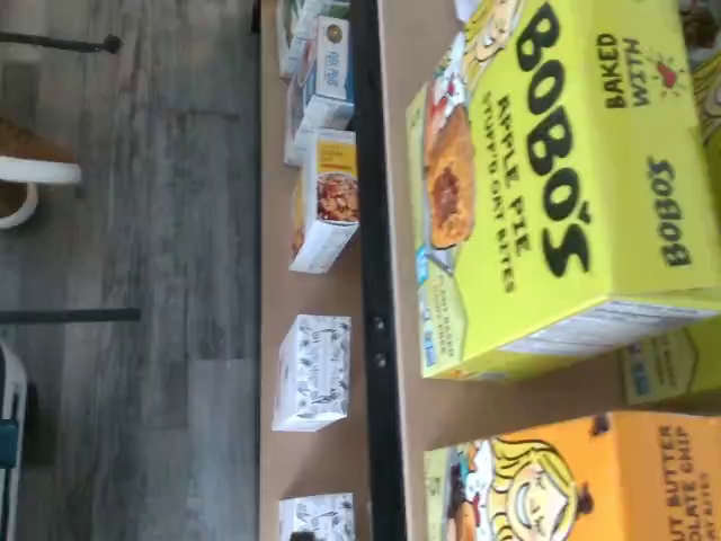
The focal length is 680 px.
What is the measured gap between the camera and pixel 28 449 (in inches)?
36.66

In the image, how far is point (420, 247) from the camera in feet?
1.125

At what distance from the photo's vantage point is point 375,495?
14.44 inches

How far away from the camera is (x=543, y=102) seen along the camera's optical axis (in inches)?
9.48

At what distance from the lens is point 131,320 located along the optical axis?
1.017 metres

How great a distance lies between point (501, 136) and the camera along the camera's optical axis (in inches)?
10.50

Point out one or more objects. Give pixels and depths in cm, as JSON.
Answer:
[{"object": "tan board", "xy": [507, 397], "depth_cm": 34.7}]

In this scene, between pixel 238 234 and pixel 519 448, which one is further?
pixel 238 234

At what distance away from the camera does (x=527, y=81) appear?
0.825 feet

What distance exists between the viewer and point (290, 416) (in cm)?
81.2

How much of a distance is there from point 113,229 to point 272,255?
0.255 metres

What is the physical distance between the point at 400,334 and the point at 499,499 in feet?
0.375

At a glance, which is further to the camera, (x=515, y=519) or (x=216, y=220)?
(x=216, y=220)

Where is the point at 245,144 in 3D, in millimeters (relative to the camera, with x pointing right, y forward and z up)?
(-212, 1155, 234)

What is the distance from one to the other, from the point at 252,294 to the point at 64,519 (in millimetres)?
404

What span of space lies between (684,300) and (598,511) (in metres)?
0.070

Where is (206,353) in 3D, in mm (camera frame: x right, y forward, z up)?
(-247, 1030, -107)

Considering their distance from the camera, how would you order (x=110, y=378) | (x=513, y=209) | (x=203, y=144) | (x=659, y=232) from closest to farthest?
(x=659, y=232)
(x=513, y=209)
(x=110, y=378)
(x=203, y=144)
